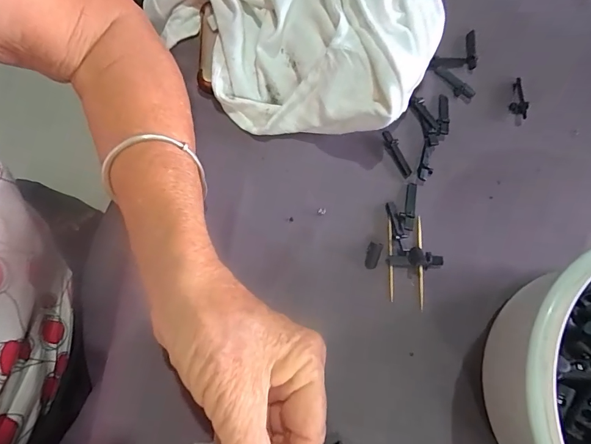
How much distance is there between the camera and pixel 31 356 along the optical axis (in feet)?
0.894

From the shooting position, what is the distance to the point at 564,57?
293mm

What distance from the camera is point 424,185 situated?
262 millimetres

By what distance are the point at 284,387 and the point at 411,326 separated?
0.099m

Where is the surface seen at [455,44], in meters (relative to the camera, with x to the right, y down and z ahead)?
(0.126, -0.139, 0.293)

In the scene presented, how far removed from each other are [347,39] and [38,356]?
0.312m

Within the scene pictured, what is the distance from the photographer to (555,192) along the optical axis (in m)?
0.266

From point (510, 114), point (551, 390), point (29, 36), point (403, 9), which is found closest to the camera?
point (551, 390)

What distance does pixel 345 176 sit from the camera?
0.265m

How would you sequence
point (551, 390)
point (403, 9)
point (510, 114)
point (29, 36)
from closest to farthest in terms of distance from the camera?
point (551, 390)
point (29, 36)
point (403, 9)
point (510, 114)

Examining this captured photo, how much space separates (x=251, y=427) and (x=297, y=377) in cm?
3.4

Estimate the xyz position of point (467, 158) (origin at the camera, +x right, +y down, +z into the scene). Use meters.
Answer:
(0.122, -0.045, 0.265)

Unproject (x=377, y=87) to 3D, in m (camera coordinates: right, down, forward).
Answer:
(0.051, -0.085, 0.236)

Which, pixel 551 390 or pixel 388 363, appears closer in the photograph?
pixel 551 390

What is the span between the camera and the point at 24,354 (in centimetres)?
27.5

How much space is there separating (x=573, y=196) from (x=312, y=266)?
0.193m

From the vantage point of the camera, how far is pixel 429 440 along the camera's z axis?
22.0 cm

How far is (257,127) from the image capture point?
268 mm

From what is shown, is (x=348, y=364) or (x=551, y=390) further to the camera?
(x=348, y=364)

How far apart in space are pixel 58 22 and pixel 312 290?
0.214 metres

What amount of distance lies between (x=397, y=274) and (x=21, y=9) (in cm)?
25.9

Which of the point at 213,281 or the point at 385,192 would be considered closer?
the point at 213,281

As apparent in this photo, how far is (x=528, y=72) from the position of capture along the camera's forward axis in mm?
288
